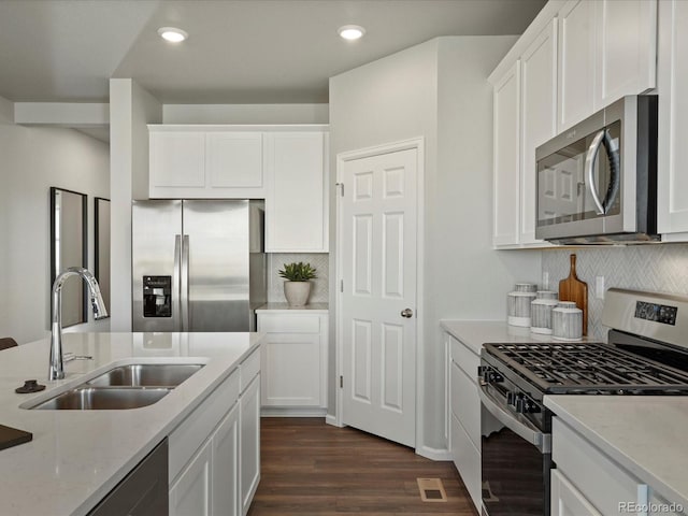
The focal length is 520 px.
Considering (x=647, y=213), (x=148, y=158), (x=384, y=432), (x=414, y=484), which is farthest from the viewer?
(x=148, y=158)

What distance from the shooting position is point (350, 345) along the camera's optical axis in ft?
12.9

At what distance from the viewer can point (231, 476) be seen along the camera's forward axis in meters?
2.13

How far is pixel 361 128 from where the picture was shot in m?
3.85

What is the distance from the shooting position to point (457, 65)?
335 cm

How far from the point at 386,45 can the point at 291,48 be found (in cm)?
64

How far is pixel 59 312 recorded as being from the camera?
1746 millimetres

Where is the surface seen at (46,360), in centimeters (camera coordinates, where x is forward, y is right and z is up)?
(215, -122, -42)

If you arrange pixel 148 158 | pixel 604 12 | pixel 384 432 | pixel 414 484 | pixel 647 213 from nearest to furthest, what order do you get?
pixel 647 213 → pixel 604 12 → pixel 414 484 → pixel 384 432 → pixel 148 158

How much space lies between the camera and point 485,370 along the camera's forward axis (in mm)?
2207

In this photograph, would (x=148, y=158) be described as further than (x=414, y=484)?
Yes

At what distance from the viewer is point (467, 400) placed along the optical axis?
8.98 ft

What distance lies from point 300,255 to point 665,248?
3278 mm

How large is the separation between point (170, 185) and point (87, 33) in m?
1.42

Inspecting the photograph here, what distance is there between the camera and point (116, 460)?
111 cm

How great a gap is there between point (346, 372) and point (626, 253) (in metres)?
2.22

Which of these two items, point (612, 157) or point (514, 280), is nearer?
point (612, 157)

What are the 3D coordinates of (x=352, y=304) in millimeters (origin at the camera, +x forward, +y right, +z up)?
(3926, 60, -350)

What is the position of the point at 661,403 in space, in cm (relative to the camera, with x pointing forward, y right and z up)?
(143, 87, -40)

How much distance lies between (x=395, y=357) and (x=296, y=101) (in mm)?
2573

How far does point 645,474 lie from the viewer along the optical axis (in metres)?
1.01

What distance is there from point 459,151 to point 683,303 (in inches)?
72.3

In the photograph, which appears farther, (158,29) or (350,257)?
(350,257)
